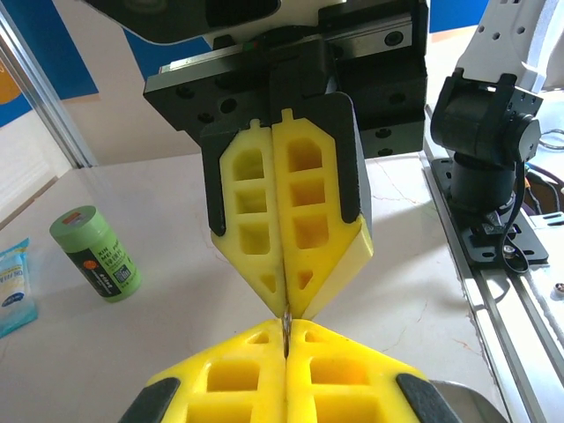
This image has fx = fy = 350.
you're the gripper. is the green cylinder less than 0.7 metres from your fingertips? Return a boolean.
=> True
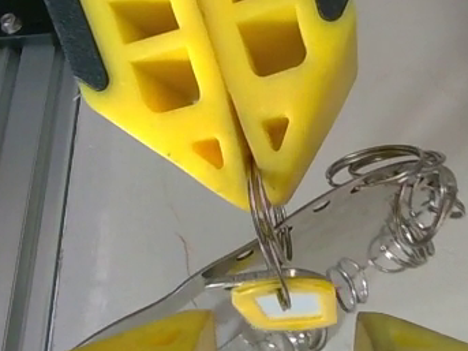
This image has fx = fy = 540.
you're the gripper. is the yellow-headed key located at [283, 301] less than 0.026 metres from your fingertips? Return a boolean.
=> True
